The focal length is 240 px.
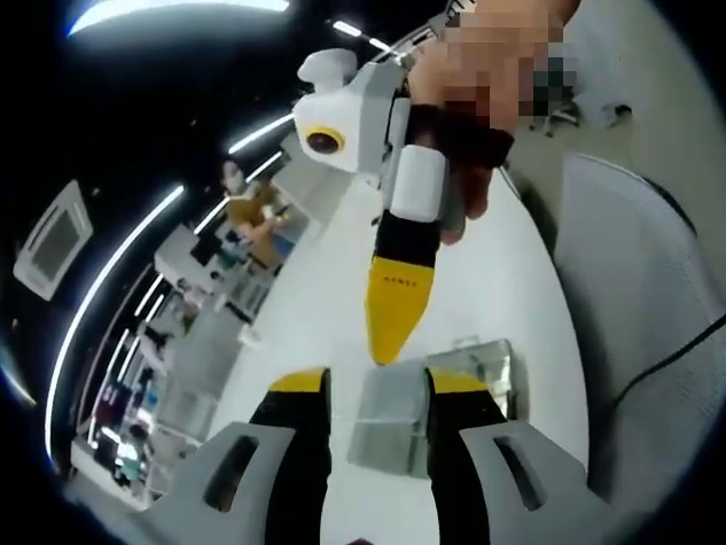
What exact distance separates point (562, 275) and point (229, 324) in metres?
1.397

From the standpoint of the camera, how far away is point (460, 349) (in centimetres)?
27.1

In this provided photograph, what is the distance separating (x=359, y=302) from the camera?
57.8cm

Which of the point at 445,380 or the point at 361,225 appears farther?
the point at 361,225

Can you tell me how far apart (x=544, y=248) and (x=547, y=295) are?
3.43 inches

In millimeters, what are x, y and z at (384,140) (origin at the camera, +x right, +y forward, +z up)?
(13, 135, 82)

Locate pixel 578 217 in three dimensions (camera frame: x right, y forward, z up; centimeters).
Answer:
(24.9, 19.4, 6.2)

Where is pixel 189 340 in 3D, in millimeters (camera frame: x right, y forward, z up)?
(-881, 974, -348)

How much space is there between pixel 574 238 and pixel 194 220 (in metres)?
5.220

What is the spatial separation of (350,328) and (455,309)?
9.90 inches

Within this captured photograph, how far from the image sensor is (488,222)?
431 mm

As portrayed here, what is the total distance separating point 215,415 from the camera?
774 mm

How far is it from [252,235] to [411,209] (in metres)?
1.693

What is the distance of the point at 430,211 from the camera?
9.0 cm

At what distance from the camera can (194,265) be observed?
12.702 ft

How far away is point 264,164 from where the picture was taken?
467.1 centimetres

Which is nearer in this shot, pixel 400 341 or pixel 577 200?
pixel 400 341

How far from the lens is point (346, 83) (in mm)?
120

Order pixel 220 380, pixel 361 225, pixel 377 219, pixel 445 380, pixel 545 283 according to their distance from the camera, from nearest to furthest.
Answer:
pixel 445 380 < pixel 545 283 < pixel 377 219 < pixel 361 225 < pixel 220 380

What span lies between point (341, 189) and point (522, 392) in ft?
4.668

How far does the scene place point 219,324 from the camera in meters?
1.133

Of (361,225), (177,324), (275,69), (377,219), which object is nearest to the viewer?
(377,219)

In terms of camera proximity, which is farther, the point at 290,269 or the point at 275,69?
the point at 275,69
